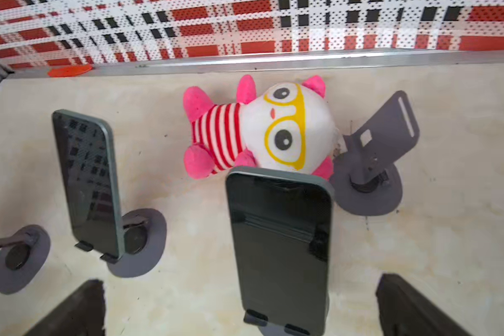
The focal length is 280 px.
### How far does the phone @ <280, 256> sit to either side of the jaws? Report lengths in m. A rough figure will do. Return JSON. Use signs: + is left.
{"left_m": -0.03}

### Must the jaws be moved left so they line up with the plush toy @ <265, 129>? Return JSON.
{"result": false}

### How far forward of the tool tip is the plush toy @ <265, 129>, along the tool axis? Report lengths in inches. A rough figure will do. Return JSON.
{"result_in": 9}

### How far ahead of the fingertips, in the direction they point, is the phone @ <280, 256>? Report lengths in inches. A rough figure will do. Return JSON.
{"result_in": 3}

